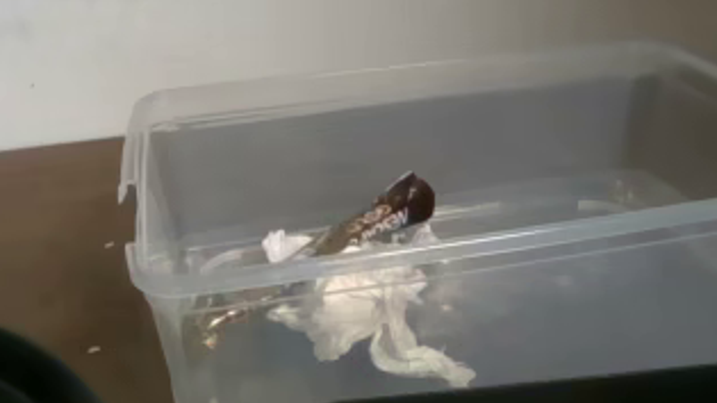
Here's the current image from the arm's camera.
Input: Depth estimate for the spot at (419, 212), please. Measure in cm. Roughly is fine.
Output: Looks like 43 centimeters.
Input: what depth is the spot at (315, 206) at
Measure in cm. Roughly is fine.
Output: Roughly 47 centimeters from the viewpoint.
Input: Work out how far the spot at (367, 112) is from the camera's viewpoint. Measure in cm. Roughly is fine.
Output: It's about 44 centimeters away.
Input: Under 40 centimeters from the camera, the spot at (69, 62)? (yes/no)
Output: no
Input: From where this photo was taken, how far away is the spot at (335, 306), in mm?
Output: Around 277 millimeters.
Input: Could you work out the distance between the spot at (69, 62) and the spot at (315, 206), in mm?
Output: Around 252 millimeters, point to point.
